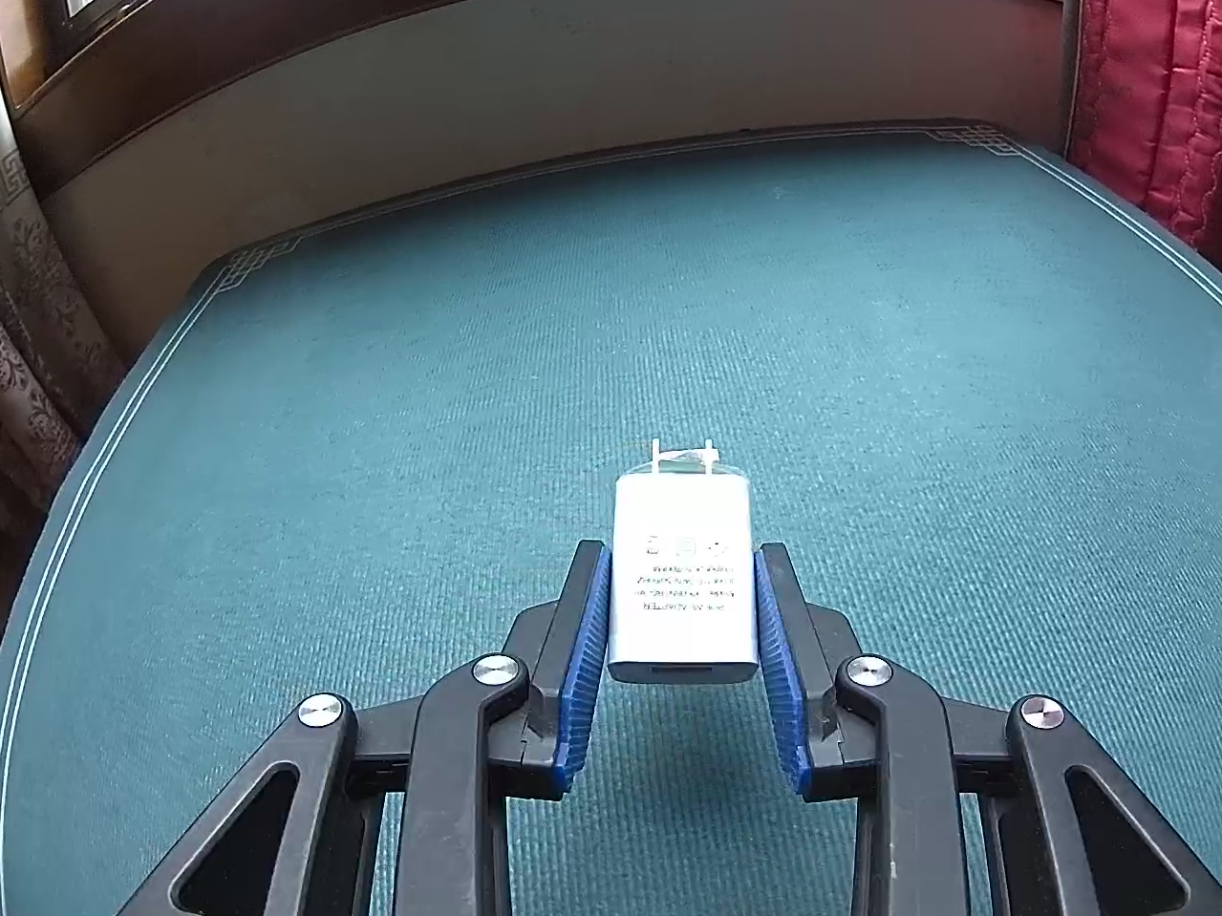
Q: Give me the range from the camera to the green table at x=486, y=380. Give it in millimeters. Roughly is fine. Just the number.
A: 244
Q: Width of the white charger plug greater than 70 mm? Return a boolean.
A: False
Q: how far is it the green table to the white charger plug at x=682, y=581
Give it in millimeters. Roughly is fine. Just the number.
A: 163
Q: How far away from the viewer does the white charger plug sit, in millimeters? Roughly is fine. Just the number.
A: 111
